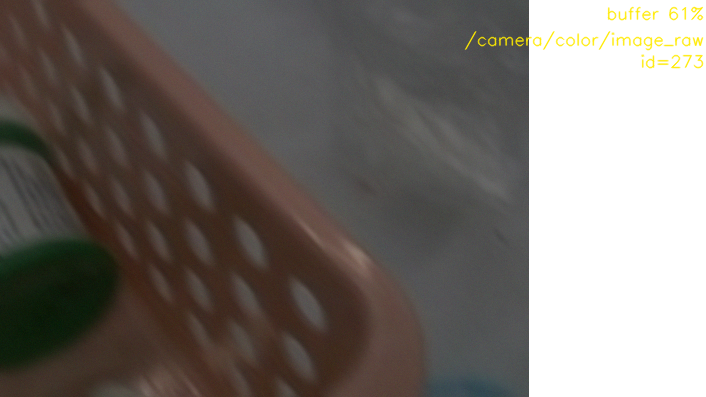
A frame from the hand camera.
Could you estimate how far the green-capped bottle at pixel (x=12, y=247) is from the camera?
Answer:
6.7 in
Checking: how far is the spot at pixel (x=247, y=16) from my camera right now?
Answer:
10.8 in
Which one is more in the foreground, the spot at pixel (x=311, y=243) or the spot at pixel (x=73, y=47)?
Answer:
the spot at pixel (x=311, y=243)
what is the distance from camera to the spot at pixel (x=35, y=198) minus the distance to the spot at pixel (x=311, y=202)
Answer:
2.2 in
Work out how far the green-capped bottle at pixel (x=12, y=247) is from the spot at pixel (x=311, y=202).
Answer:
2.9 in
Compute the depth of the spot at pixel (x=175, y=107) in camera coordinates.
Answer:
5.5 in
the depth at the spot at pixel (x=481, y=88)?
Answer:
10.1 in
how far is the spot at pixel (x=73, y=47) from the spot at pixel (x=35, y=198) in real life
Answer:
1.4 in
